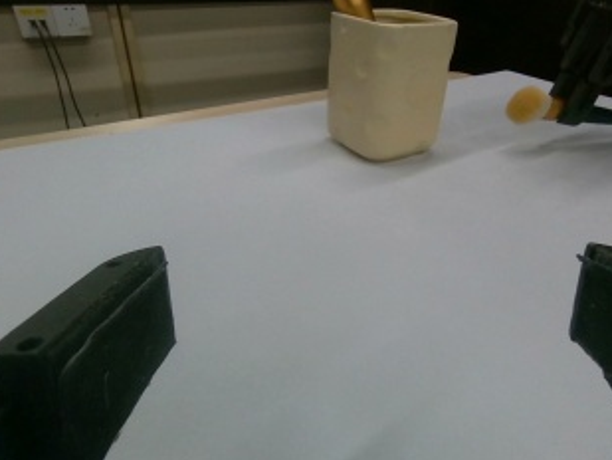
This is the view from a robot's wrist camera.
Out of pixel (298, 167) and pixel (78, 102), the one further from the camera is pixel (78, 102).
Out of pixel (177, 104) and pixel (430, 36), the one further from the camera is pixel (177, 104).
Out of pixel (428, 215) and pixel (24, 92), the one further from the camera is pixel (24, 92).
